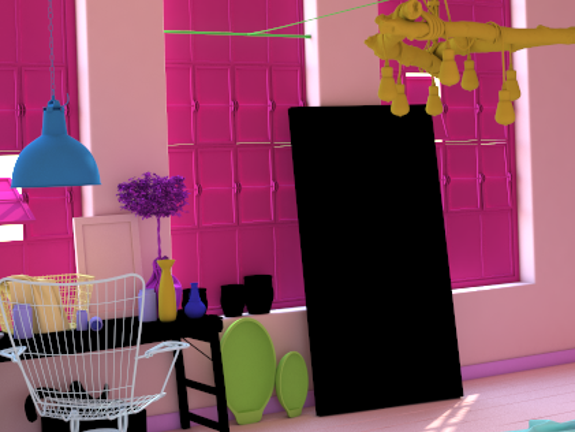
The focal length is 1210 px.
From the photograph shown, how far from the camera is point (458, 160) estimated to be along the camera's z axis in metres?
9.91

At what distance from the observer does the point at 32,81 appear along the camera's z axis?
8141 mm

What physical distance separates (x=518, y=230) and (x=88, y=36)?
4.12m

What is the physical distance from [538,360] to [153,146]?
12.6ft

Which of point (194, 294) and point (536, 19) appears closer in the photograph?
point (194, 294)

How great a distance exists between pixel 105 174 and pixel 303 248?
1.52 metres

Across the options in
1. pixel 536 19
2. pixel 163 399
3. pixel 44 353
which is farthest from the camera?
pixel 536 19

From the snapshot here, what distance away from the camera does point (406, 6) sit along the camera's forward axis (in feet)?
18.1

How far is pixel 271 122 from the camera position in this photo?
29.6 feet

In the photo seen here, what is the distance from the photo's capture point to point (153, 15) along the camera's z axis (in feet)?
27.3

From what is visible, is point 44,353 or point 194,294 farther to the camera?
point 194,294

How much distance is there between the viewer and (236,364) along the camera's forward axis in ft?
28.4

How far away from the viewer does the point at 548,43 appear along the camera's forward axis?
6.16m

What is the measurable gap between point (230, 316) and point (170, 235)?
2.48 ft

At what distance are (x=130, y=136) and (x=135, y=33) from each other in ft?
2.28

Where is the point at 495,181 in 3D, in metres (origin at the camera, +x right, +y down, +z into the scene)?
(1.75, -0.29, 10.10)

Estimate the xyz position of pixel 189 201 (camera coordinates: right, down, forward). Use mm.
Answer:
(-691, -105, 8714)

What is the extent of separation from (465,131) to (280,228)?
75.1 inches

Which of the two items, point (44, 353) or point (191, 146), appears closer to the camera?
point (44, 353)

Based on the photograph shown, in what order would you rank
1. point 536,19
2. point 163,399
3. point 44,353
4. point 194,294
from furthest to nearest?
point 536,19, point 163,399, point 194,294, point 44,353

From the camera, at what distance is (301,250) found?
28.8 ft

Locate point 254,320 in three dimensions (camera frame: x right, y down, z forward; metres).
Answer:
(-0.22, 0.72, 8.49)

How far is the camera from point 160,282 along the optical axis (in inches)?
306
